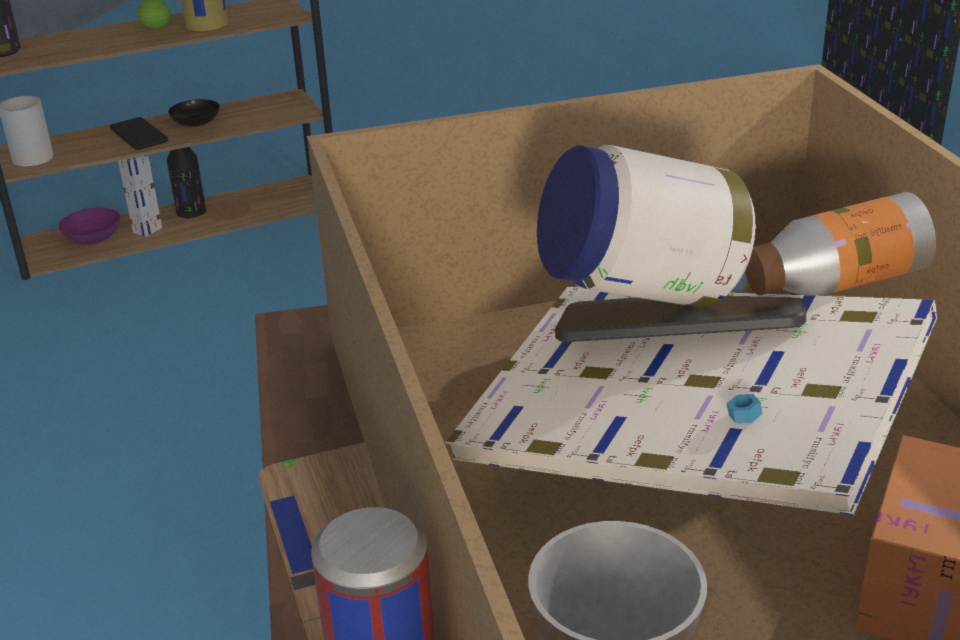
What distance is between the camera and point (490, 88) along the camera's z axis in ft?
10.268

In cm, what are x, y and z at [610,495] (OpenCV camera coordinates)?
(8.3, 11.2, 78.0)

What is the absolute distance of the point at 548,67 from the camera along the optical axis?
3243 mm

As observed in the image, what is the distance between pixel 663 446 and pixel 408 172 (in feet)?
1.057

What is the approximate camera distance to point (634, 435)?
68.8cm

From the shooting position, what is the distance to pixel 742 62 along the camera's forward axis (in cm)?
322.1

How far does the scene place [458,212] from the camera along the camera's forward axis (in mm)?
921

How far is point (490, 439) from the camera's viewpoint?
2.385ft

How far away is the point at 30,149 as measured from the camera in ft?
7.543

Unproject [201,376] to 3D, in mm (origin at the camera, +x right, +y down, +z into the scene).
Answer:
(-469, 95, 2061)

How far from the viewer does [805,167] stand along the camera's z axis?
983 mm

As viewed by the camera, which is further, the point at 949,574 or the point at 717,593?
the point at 717,593

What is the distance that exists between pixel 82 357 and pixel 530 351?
4.972 feet

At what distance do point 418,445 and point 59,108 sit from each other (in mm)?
2806

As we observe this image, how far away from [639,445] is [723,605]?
10.6cm

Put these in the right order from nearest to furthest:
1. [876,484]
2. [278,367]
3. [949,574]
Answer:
[949,574] < [876,484] < [278,367]

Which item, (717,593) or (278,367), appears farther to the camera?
(278,367)
